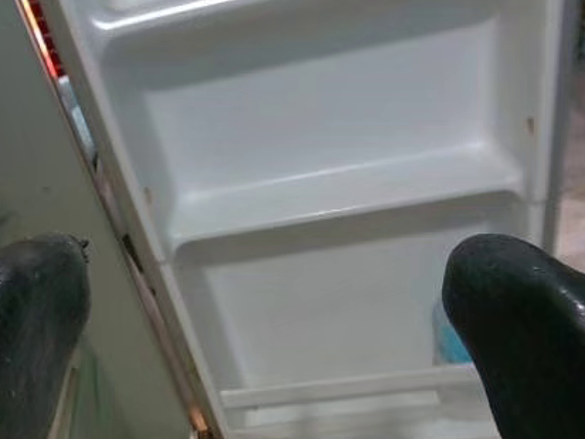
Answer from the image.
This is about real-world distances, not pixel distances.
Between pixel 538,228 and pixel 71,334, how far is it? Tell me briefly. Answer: I get 50.1 cm.
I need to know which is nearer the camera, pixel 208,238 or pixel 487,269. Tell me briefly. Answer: Pretty sure it's pixel 487,269.
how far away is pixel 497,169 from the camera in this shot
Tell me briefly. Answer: Maybe 53.4 cm.
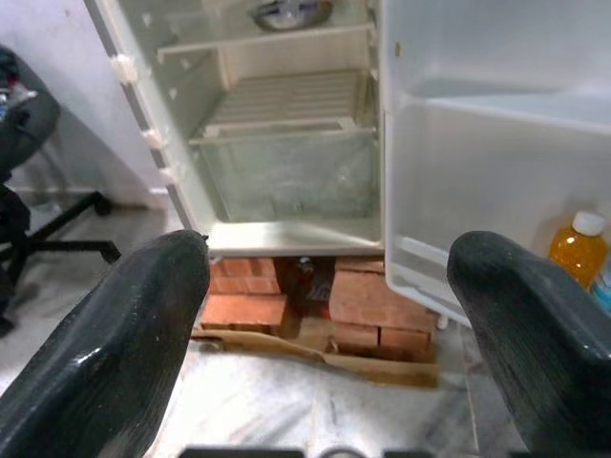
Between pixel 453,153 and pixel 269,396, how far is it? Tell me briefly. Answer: I get 65.2 cm.
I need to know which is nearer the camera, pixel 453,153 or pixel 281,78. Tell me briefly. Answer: Pretty sure it's pixel 453,153.
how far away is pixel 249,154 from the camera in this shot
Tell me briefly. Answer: Maybe 81.4 cm.
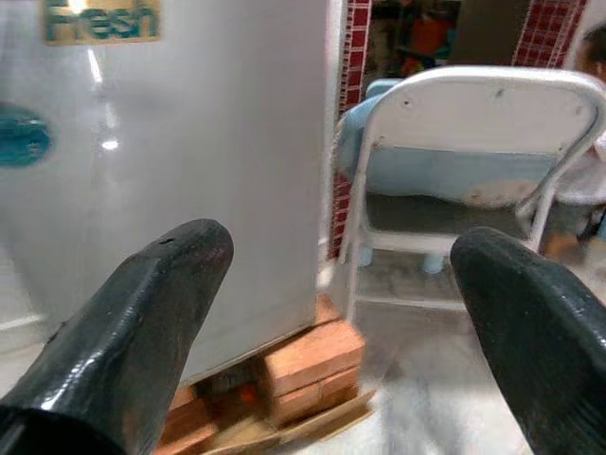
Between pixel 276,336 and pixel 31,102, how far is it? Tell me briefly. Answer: I get 57.9 cm.
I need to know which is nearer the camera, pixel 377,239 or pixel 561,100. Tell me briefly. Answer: Pretty sure it's pixel 561,100.
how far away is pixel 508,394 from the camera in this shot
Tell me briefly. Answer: Maybe 7.7 cm.
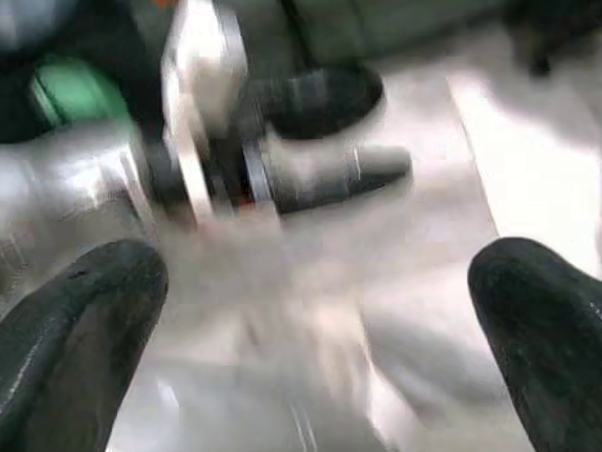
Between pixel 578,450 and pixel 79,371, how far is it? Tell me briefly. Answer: I get 6.9 cm.
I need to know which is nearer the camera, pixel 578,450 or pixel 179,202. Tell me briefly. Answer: Pretty sure it's pixel 578,450.
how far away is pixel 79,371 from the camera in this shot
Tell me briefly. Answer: Maybe 6.7 cm.
